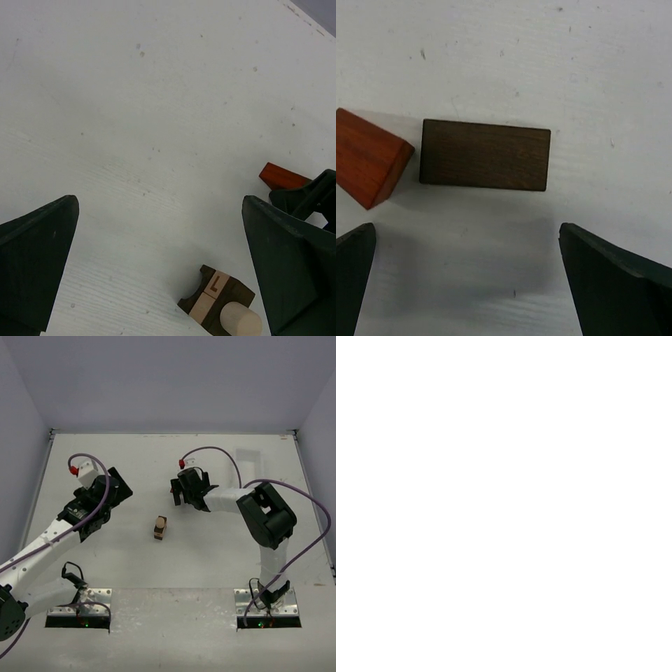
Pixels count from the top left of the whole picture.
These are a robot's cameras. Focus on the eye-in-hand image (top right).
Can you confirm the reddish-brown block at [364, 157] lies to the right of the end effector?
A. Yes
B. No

B

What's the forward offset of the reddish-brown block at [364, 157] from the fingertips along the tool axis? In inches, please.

0.2in.

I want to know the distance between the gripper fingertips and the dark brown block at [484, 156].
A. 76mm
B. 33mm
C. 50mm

B

